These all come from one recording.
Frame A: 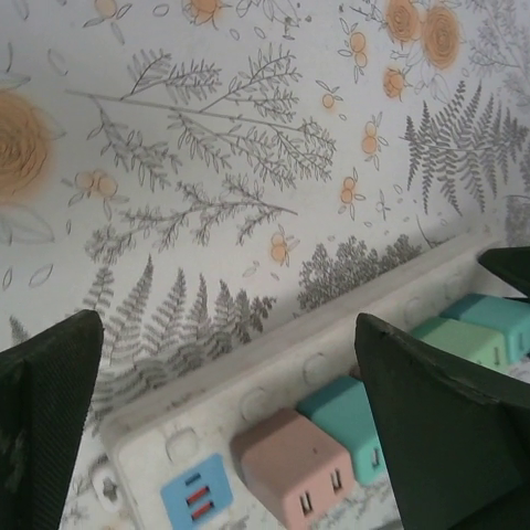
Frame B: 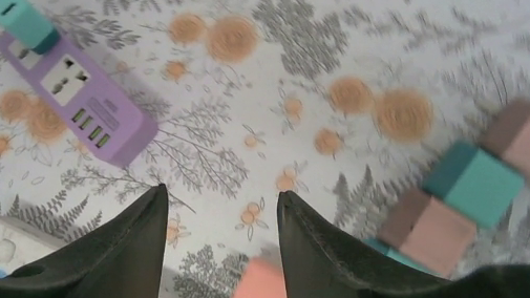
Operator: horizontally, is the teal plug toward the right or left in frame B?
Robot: left
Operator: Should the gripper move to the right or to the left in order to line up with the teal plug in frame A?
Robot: right
